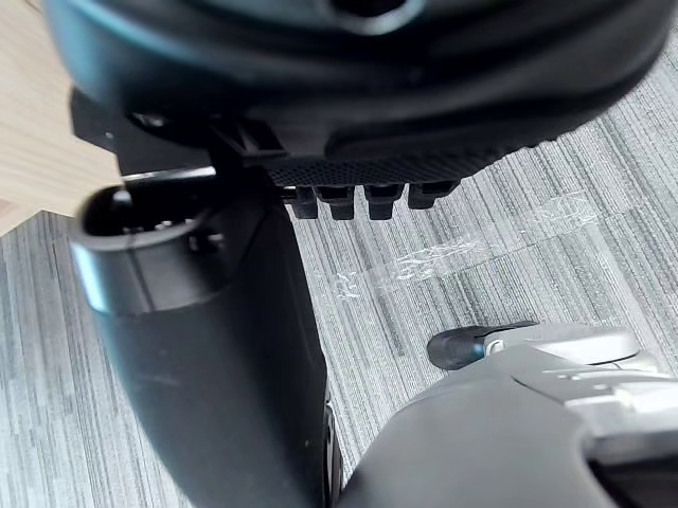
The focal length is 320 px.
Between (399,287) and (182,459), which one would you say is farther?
(399,287)

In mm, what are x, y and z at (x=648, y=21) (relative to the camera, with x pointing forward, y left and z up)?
(41, -41, 32)

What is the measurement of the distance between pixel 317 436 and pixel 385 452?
0.156 ft

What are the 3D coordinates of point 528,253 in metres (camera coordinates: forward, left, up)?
(0.585, -0.332, 0.007)

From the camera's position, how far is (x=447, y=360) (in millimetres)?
580

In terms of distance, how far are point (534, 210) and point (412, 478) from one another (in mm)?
620

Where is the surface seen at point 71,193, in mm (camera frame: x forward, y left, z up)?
(409, 352, 83)

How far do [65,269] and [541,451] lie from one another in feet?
3.831

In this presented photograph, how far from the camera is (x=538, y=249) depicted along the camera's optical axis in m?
0.581

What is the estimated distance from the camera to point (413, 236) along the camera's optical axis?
65.0cm

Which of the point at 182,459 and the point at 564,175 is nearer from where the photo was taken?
the point at 182,459

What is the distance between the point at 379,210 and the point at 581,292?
0.585 meters

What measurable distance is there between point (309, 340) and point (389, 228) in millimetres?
609

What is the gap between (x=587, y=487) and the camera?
0.323 ft

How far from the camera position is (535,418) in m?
0.113

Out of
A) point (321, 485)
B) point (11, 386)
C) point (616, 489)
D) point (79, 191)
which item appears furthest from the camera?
point (11, 386)

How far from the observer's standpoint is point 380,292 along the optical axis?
2.143ft

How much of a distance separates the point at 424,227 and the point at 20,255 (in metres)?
1.199

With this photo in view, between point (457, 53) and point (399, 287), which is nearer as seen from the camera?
point (457, 53)

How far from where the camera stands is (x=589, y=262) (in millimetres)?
555

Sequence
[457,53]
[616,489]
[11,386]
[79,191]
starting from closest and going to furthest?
[457,53] < [616,489] < [79,191] < [11,386]

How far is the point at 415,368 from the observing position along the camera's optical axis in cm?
61.6

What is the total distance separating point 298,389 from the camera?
62 millimetres
